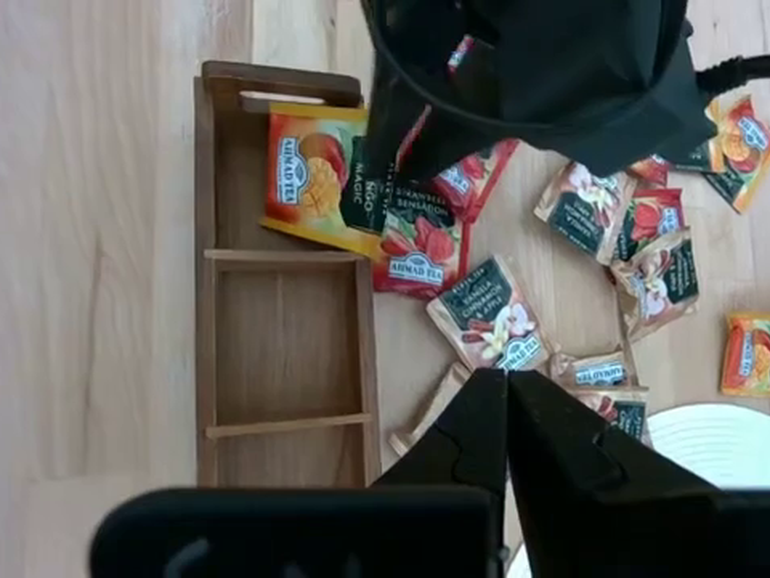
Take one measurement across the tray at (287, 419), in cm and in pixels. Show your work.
True span ≈ 7.6 cm
Opposite edges: (195, 274), (369, 273)
Span in pixels = √((369 - 195)² + (274 - 273)²) = 174 px
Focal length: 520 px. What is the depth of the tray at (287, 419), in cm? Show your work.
Distance = focal length × true span / span in pixels = 520 × 7.6 / 174 = 22.7 cm
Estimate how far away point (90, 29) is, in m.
0.259
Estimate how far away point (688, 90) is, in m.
0.148
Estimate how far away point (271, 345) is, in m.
0.271
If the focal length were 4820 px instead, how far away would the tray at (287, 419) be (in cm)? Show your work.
Distance = focal length × true span / span in pixels = 4820 × 7.6 / 174 = 210.5 cm
